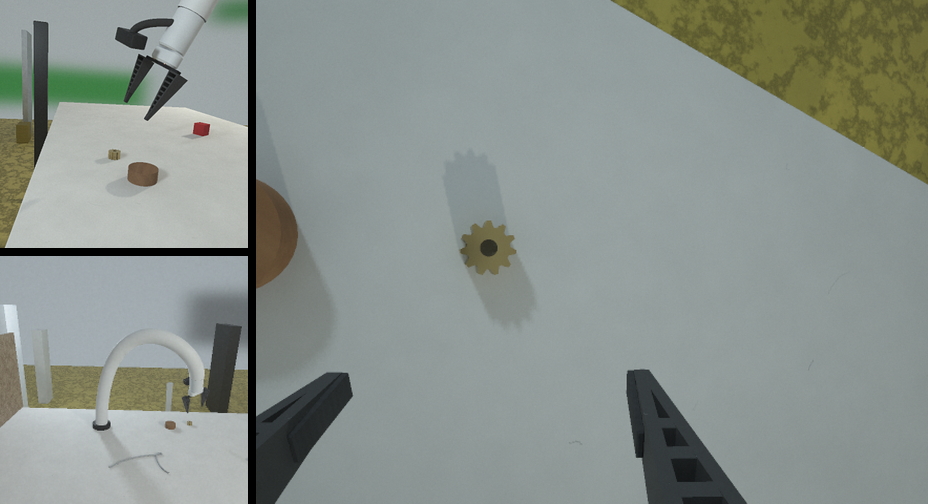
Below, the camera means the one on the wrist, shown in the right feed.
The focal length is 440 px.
quick q: the gear seen at (x=499, y=247) under 95 millimetres from the cam? (Y/N)
Answer:
N
How far back from the lens is point (x=607, y=192)? Give it in mm. Digits only.
Answer:
240
dist point (x=279, y=75) to the gear seen at (x=499, y=247)? Give it in mm. Digits only.
Answer:
120
Tell me which of point (x=466, y=489) and point (x=834, y=221) is more distant from the lens.
Answer:
point (x=834, y=221)
